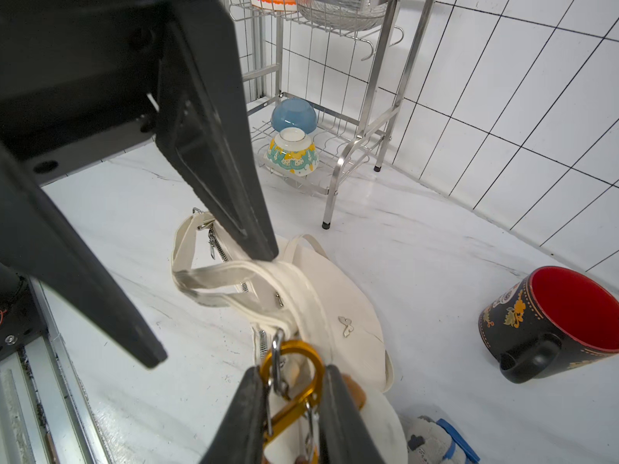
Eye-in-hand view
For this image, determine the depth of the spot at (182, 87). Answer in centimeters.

Roughly 8.2 centimeters.

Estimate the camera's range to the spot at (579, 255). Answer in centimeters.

Roughly 51.3 centimeters.

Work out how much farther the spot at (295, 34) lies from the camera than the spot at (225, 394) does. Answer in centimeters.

Roughly 37.3 centimeters.

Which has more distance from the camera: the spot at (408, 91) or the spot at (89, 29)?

The spot at (408, 91).

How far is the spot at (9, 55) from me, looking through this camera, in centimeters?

Roughly 5.5 centimeters.

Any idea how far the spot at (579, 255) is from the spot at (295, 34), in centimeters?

Roughly 78.0 centimeters.

